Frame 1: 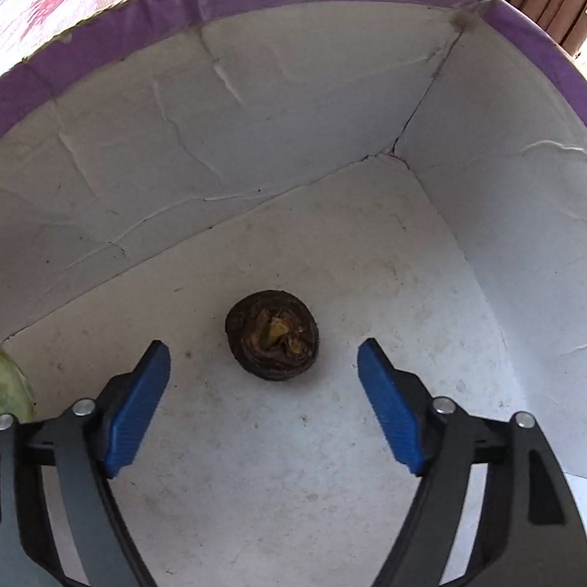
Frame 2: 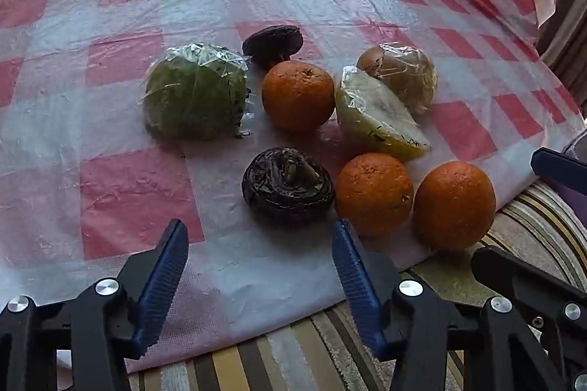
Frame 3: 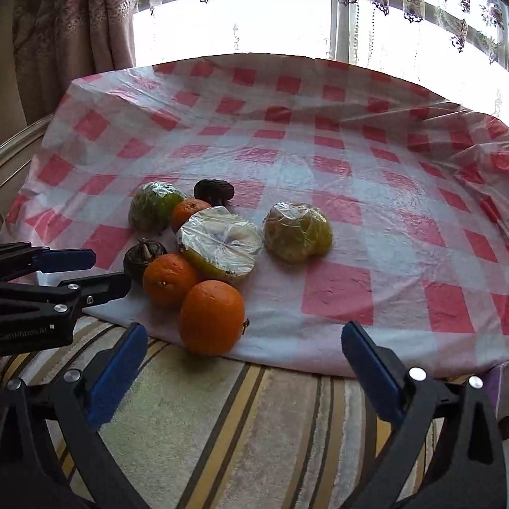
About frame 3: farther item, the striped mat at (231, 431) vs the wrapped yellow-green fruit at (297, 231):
the wrapped yellow-green fruit
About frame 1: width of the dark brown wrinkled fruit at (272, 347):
0.035 metres
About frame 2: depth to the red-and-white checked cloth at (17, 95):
0.168 metres
